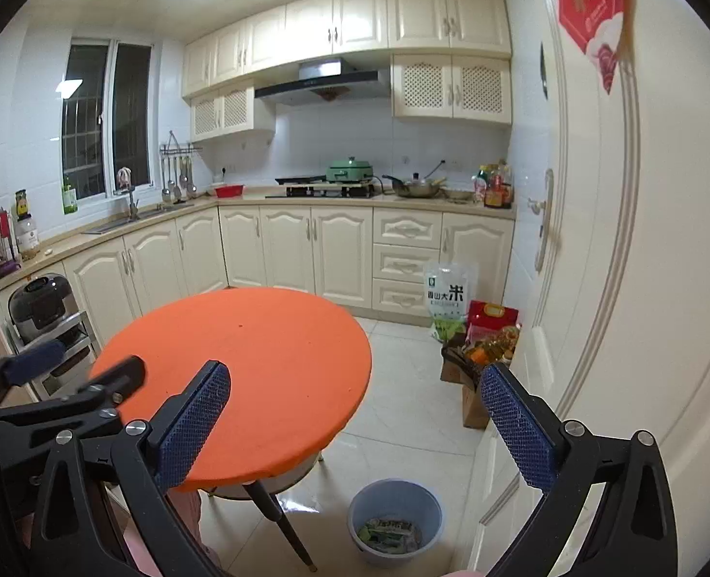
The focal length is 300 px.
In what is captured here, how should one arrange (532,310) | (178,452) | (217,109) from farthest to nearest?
(217,109), (532,310), (178,452)

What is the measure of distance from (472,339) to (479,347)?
0.172 m

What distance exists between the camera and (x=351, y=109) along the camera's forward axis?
1998 mm

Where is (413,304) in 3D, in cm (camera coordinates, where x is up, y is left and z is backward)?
(-9.5, -36.1, -182.3)

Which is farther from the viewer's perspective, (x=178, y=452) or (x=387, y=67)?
(x=387, y=67)

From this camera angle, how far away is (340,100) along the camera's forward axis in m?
1.993

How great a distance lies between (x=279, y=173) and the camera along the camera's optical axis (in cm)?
239.0

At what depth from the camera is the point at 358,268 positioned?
1.863m

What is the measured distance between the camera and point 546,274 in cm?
57.2

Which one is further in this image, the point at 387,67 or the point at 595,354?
the point at 387,67

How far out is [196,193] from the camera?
2450 mm

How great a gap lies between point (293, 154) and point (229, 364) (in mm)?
2230

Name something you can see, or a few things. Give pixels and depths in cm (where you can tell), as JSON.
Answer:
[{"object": "white door", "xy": [648, 258]}, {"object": "tiled floor", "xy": [405, 418], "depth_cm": 121.6}, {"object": "round orange table", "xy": [240, 370], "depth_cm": 44.6}]

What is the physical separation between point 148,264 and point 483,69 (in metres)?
2.358

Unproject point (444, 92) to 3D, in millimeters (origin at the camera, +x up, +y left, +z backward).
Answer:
(1159, -536, -1463)

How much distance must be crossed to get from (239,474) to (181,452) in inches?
10.28

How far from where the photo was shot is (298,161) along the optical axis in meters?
2.300

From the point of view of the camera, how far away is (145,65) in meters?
1.606
